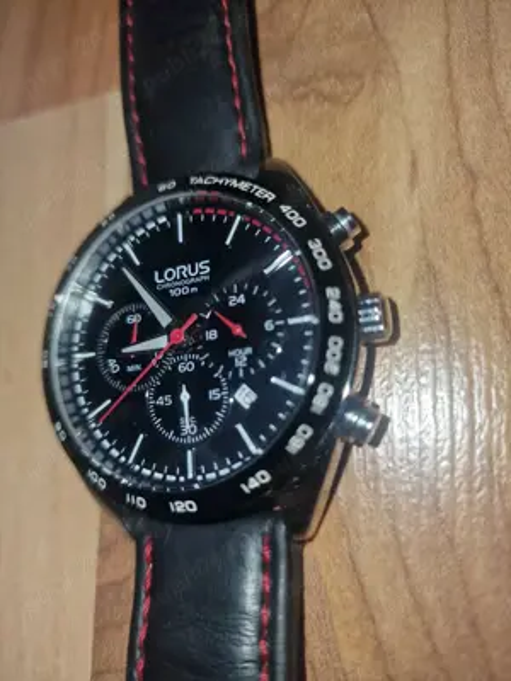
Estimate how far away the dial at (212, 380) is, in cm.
5.5
